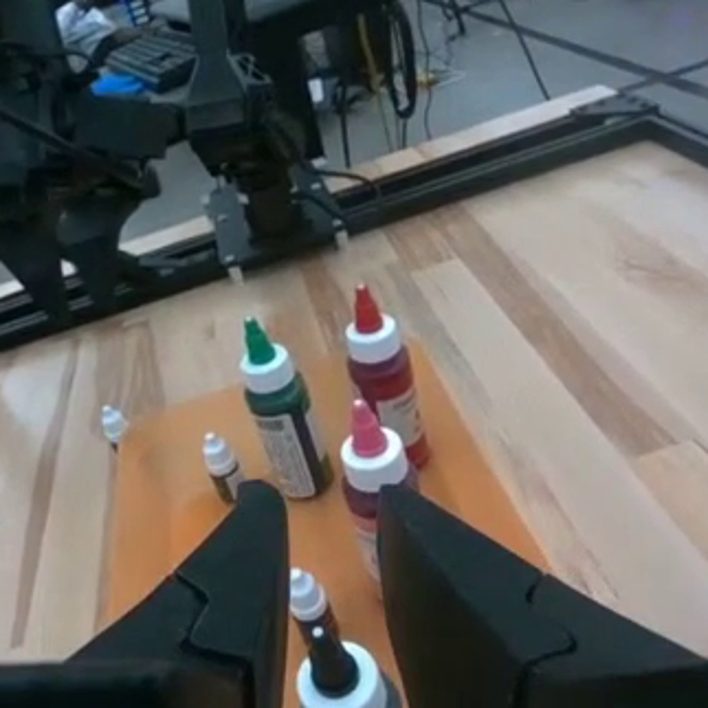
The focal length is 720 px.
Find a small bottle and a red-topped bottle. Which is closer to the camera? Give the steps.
Small bottle: pixel (352, 704), depth ≈ 22.3 cm
Red-topped bottle: pixel (381, 368), depth ≈ 38.3 cm
Depths: 22.3 < 38.3
Answer: small bottle
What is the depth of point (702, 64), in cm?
304.3
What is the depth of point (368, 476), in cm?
30.5
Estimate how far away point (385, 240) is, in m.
0.674
